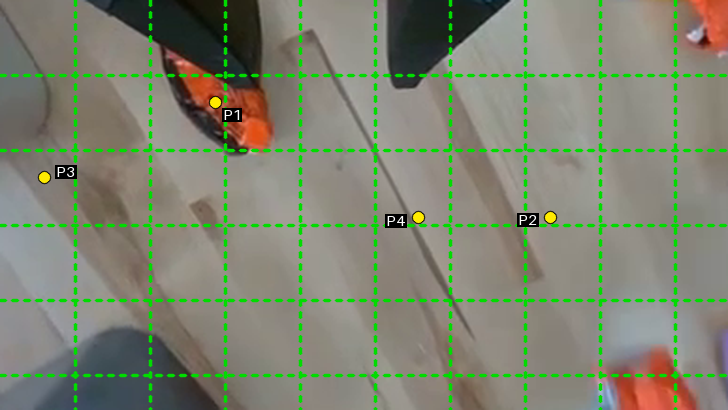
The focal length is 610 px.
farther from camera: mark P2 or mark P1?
mark P2
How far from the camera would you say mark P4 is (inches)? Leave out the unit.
11.2
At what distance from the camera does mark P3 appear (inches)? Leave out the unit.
10.7
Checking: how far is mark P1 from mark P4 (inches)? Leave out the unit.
4.1
